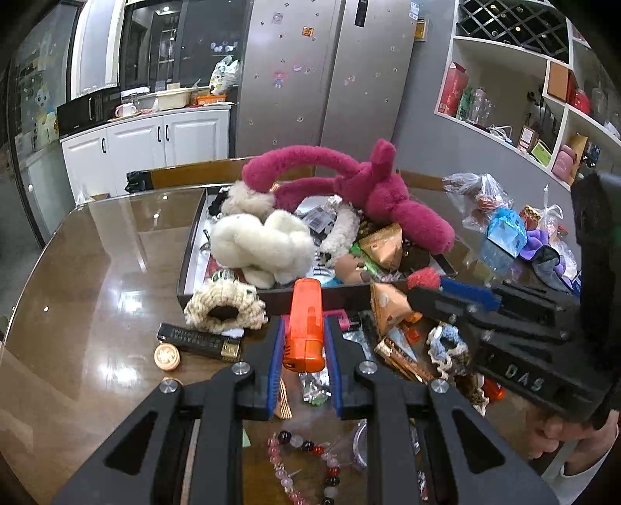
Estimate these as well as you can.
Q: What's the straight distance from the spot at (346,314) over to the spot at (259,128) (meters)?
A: Approximately 1.120 meters
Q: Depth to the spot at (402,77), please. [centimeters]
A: Approximately 98.8 centimeters
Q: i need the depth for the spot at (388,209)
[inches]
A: Approximately 10.6 inches
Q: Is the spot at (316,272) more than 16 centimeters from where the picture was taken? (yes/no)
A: Yes
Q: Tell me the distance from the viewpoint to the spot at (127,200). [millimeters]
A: Approximately 365 millimeters
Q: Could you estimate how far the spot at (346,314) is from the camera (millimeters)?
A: Approximately 233 millimeters
